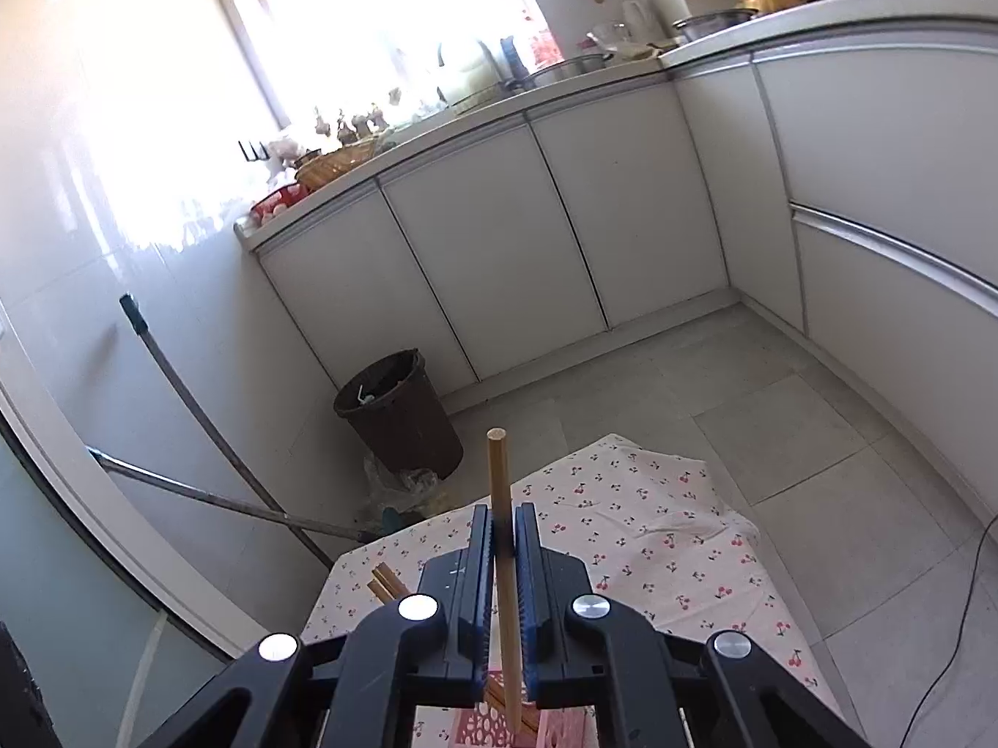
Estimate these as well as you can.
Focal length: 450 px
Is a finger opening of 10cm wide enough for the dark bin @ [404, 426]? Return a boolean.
false
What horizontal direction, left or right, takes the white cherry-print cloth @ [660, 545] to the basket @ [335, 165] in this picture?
left
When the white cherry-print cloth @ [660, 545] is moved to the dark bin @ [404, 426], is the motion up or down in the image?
up
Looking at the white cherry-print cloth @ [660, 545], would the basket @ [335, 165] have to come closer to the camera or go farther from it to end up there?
closer
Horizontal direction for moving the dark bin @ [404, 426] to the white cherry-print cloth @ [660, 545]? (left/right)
right
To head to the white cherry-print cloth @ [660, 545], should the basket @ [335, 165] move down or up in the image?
down
